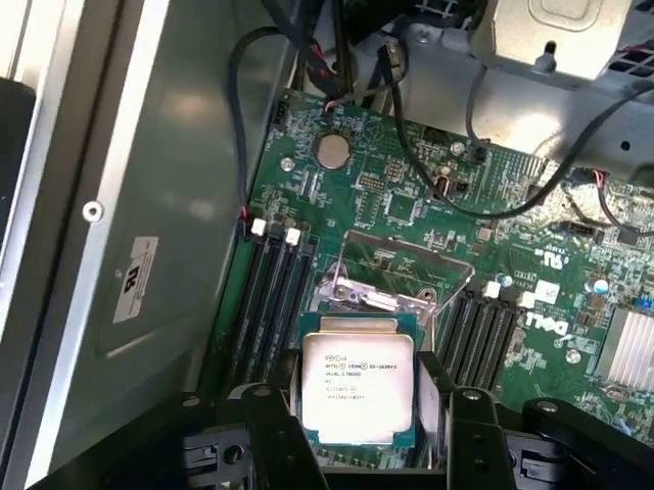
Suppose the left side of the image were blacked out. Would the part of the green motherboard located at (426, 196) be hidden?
No.
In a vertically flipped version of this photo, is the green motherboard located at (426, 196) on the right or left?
Right.
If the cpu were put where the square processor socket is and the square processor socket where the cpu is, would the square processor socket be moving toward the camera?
Yes.
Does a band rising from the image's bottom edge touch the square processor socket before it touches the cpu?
No.
